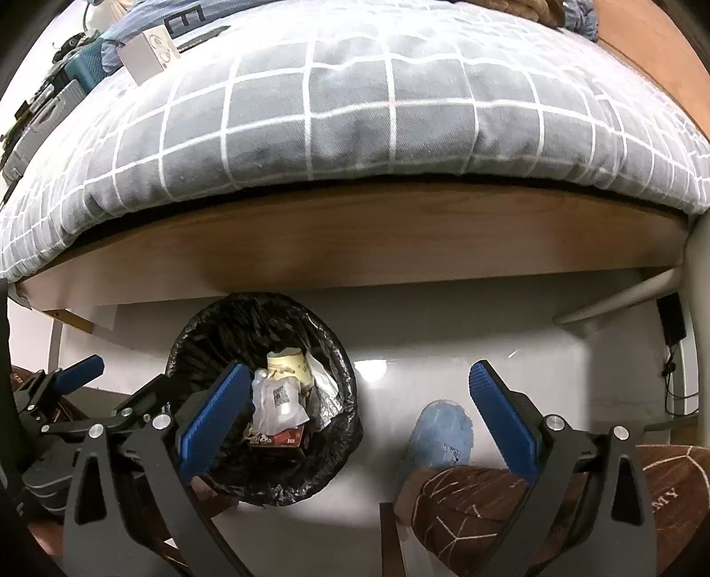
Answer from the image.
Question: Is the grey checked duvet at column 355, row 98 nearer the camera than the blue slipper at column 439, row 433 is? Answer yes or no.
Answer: Yes

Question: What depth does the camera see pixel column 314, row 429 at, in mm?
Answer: ~402 millimetres

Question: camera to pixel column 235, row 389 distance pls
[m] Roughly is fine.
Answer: ~0.10 metres

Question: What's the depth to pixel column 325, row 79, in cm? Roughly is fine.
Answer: ~12 centimetres

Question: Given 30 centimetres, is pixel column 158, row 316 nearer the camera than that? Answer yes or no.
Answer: No

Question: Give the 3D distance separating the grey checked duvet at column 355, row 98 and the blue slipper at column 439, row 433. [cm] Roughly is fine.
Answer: ~51 centimetres

